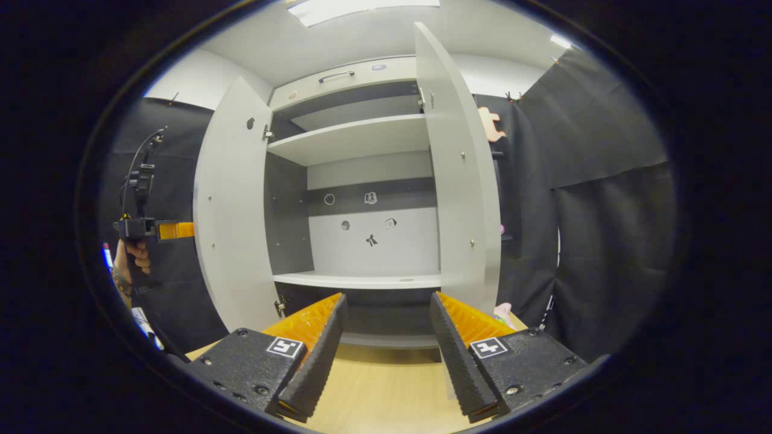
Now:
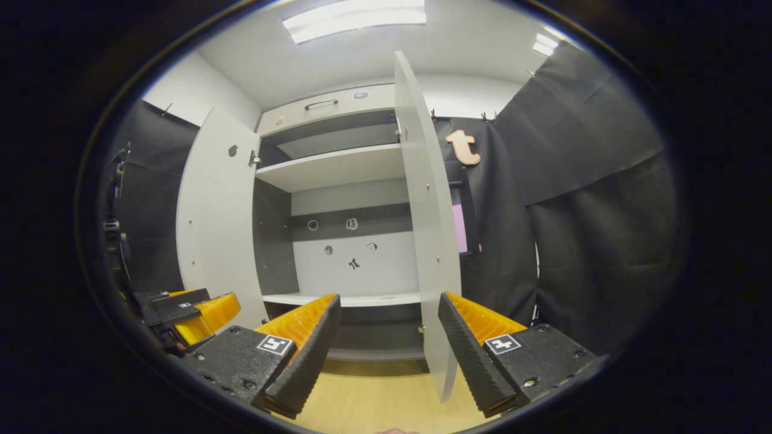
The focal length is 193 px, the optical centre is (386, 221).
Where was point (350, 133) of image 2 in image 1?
[369, 104]
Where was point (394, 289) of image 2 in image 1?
[412, 269]
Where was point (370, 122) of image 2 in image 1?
[390, 93]
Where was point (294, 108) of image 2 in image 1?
[307, 82]
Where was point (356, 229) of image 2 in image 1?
[374, 204]
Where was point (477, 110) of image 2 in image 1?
[501, 89]
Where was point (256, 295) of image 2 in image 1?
[266, 275]
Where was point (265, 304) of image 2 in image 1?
[276, 284]
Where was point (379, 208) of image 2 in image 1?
[400, 182]
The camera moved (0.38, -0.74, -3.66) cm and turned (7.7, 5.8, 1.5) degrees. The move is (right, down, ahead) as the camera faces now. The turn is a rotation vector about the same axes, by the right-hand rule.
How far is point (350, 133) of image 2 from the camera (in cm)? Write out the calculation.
Match in image 1: (369, 104)
Lens distortion: too large to triangulate
Depth ≈ 59.0 cm
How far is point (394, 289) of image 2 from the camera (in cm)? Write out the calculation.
Match in image 1: (412, 269)
Lens distortion: too large to triangulate
Depth ≈ 66.6 cm
